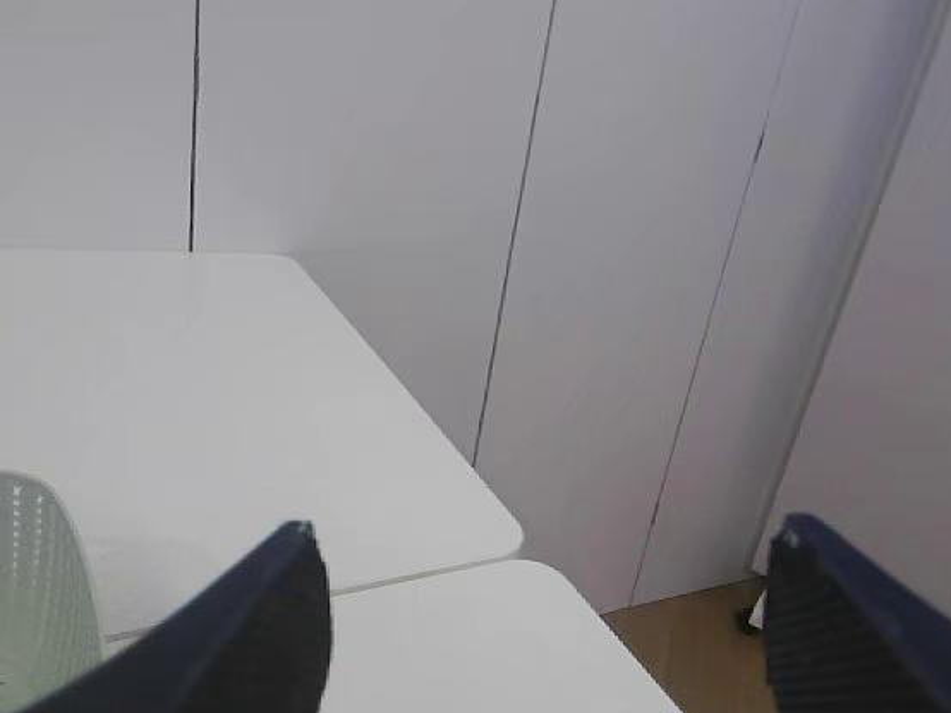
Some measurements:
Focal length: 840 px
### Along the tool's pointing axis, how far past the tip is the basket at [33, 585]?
approx. 20.6 centimeters

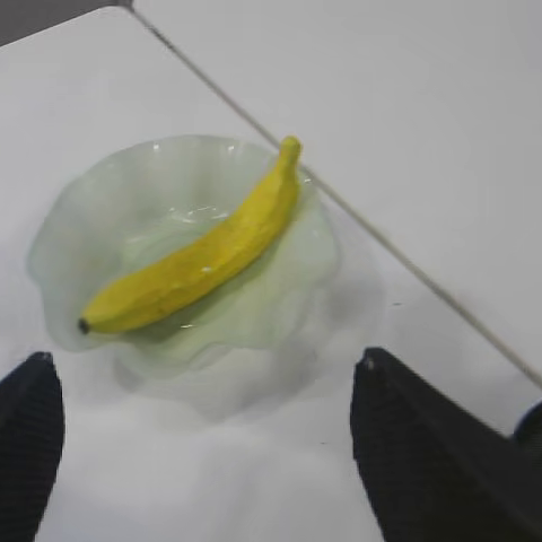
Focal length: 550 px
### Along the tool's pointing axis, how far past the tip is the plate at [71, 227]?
approx. 31.7 centimeters

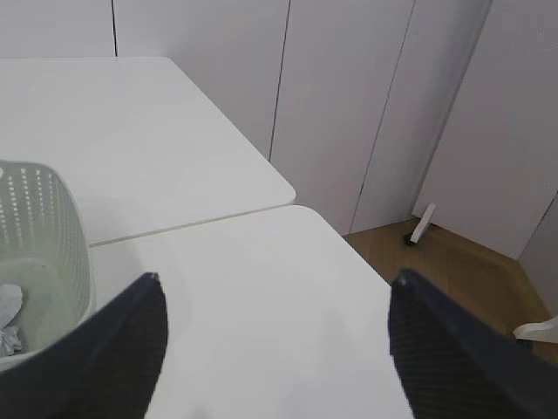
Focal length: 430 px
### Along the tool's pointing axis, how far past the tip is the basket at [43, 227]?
approx. 24.5 centimeters

